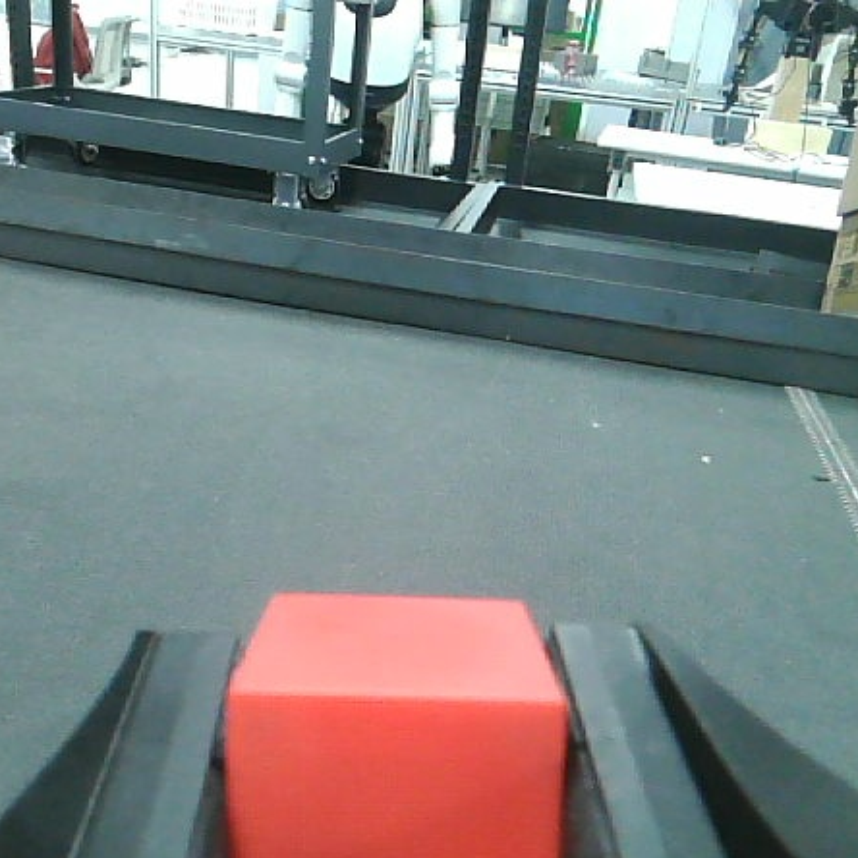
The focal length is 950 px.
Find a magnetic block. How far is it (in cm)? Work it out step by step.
Pixel: (397, 725)
Endpoints: (227, 760), (563, 760)
Apparent span = 563 - 227 = 336 px
True span: about 3.1 cm
Distance = focal length * true span / apparent span = 950 * 3.1 / 336 = 8.8 cm
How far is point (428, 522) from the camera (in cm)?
65.2
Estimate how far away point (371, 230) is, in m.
1.187
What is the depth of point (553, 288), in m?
0.964
